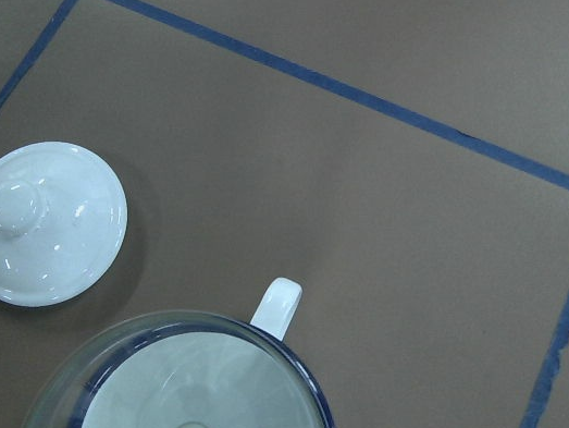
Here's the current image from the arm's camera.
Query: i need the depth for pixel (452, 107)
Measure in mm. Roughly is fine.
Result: 343 millimetres
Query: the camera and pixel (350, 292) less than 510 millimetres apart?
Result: Yes
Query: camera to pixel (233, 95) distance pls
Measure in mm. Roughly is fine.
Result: 352 millimetres
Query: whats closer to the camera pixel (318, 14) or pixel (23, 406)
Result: Pixel (23, 406)
